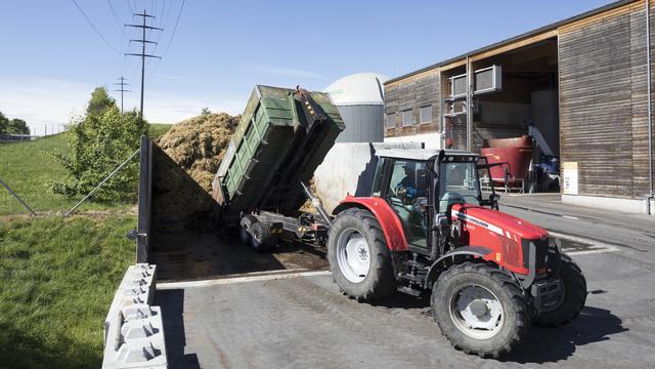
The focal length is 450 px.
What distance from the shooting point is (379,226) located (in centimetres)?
630

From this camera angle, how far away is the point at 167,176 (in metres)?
12.6

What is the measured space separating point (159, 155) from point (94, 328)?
784 cm

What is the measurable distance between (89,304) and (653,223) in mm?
15976

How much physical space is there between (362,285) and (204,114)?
1129cm

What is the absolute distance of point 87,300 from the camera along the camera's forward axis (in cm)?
658

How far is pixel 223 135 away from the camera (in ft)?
47.5

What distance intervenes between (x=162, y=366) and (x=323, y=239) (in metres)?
5.82

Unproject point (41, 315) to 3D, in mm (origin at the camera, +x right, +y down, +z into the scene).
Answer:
(-3862, 1762, 6031)

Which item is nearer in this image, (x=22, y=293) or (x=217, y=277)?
(x=22, y=293)

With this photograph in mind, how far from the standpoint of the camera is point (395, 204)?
6.39 meters

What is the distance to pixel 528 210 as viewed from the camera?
16844 mm

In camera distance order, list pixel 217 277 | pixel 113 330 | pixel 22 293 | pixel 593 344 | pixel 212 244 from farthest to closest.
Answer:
pixel 212 244, pixel 217 277, pixel 22 293, pixel 593 344, pixel 113 330

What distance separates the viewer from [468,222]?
5516 millimetres

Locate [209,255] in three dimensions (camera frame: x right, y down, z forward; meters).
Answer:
(-2.67, 1.61, 10.09)

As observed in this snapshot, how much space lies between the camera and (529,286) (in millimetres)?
4758

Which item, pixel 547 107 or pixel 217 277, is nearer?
pixel 217 277

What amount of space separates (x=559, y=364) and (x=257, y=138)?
21.8ft

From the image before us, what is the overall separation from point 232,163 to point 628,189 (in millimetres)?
15149

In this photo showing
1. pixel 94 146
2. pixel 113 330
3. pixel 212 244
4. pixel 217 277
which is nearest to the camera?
pixel 113 330

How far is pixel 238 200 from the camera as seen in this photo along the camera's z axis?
10.8 meters

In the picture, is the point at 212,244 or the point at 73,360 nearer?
the point at 73,360

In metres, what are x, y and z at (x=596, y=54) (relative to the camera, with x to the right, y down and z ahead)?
(10.80, -5.20, 17.95)
